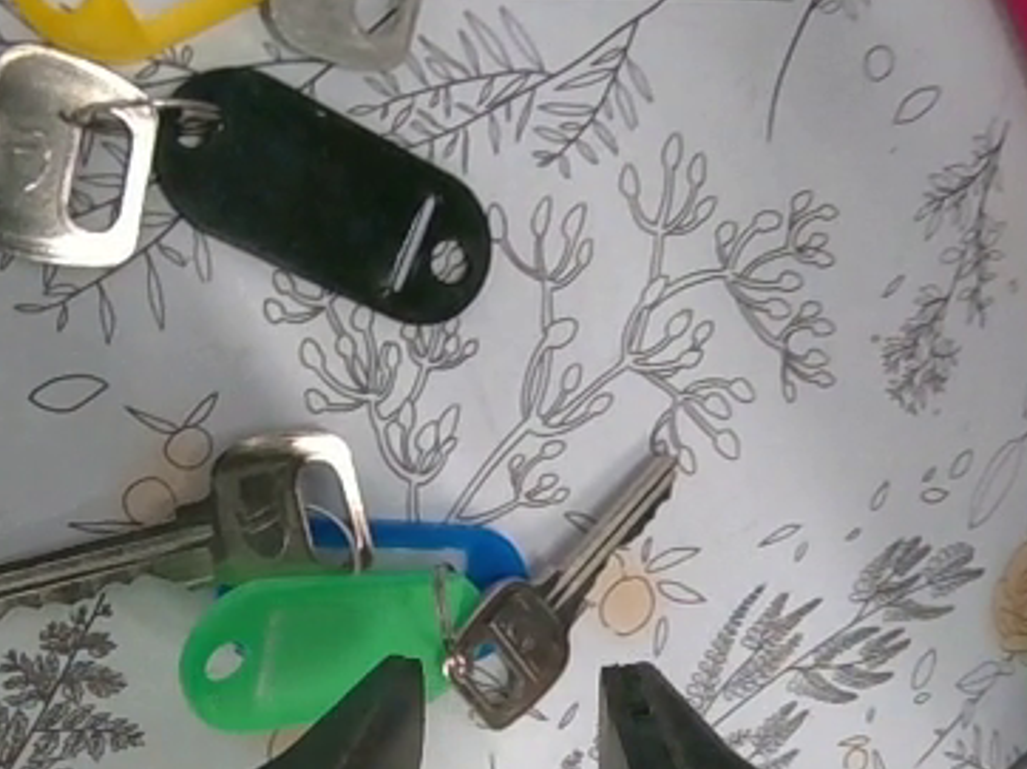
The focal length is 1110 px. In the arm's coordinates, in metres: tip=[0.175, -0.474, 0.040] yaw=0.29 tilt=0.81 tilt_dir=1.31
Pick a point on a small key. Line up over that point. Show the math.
Small key: pixel (520, 620)
Spot straight below the gripper: (446, 653)
Offset right in the image ≈ 0.014 m
Offset up in the image ≈ 0.002 m
Image right, in the arm's axes = (cos(yaw), sin(yaw)) = (cos(0.29), sin(0.29)) = (0.958, 0.286)
Image up, in the arm's axes = (-sin(yaw), cos(yaw)) = (-0.286, 0.958)
Move = offset right * image right + offset up * image up = 0.014 * (0.958, 0.286) + 0.002 * (-0.286, 0.958) = (0.013, 0.006) m
Goal = tip + move = (0.175, -0.474) + (0.013, 0.006) = (0.188, -0.468) m
Length of the move = sqrt(0.013^2 + 0.006^2) = 0.014 m
Lined up to begin with (within 0.02 m)? 0.014 < 0.02, so yes
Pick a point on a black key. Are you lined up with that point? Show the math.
Black key: pixel (282, 180)
Spot straight below the gripper: (446, 653)
Offset right in the image ≈ -0.021 m
Offset up in the image ≈ 0.067 m
Image right, in the arm's axes = (cos(yaw), sin(yaw)) = (cos(0.29), sin(0.29)) = (0.958, 0.286)
Image up, in the arm's axes = (-sin(yaw), cos(yaw)) = (-0.286, 0.958)
Move = offset right * image right + offset up * image up = -0.021 * (0.958, 0.286) + 0.067 * (-0.286, 0.958) = (-0.039, 0.058) m
Goal = tip + move = (0.175, -0.474) + (-0.039, 0.058) = (0.136, -0.416) m
Length of the move = sqrt((-0.039)^2 + 0.058^2) = 0.070 m
Lined up (within 0.02 m)? 0.070 >= 0.02, so no
